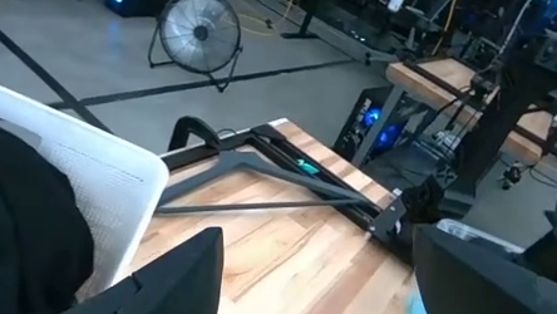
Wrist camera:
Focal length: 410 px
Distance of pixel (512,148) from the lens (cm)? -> 167.4 cm
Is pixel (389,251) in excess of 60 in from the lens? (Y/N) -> N
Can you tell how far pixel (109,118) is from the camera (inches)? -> 89.4 in
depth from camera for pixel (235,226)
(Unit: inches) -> 25.2 in
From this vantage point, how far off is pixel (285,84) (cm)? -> 355.0 cm
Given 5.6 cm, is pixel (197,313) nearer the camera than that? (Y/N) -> N
